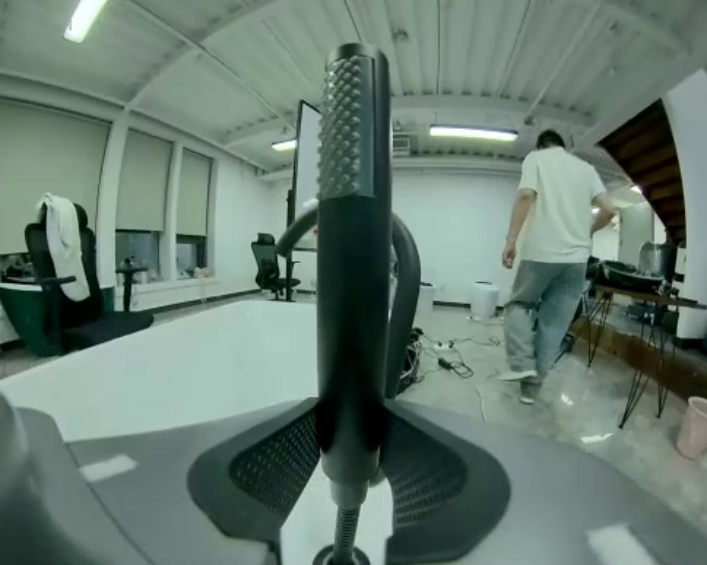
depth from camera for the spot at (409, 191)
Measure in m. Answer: Approximately 3.79m.
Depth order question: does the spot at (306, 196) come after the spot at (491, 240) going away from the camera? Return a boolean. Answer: False
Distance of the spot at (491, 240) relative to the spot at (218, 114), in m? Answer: About 4.77m.
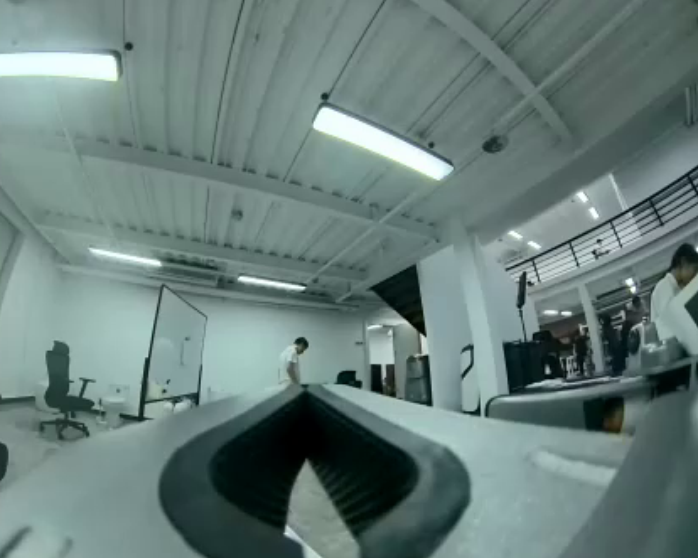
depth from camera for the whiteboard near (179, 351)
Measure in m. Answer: Approximately 1.86m.
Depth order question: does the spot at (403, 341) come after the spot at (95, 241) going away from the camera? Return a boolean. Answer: True
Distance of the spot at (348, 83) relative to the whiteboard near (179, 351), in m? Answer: About 2.49m.
